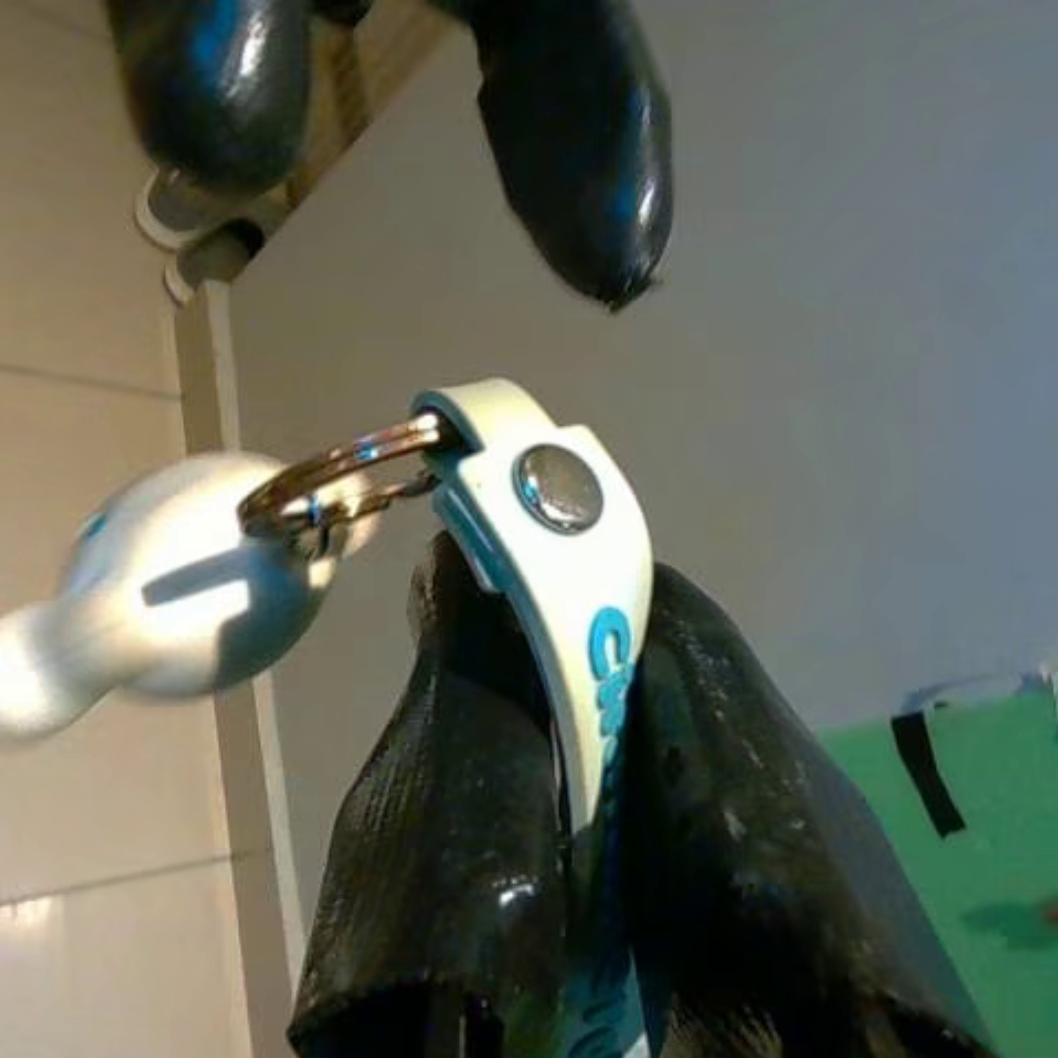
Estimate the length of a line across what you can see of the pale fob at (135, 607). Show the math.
Physical size ≈ 2.1 cm
Edges: (81, 531), (197, 695)
Size in the image = √((197 - 81)² + (695 - 531)²) = 201 px
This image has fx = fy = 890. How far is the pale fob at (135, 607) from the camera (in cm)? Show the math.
Distance from the camera = focal length · physical size / size in the image = 890 · 2.1 / 201 = 9.3 cm
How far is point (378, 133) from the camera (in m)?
0.85
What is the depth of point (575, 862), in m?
0.07
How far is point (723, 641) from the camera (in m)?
0.07
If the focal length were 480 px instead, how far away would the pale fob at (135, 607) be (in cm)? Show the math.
Distance from the camera = focal length · physical size / size in the image = 480 · 2.1 / 201 = 5.0 cm
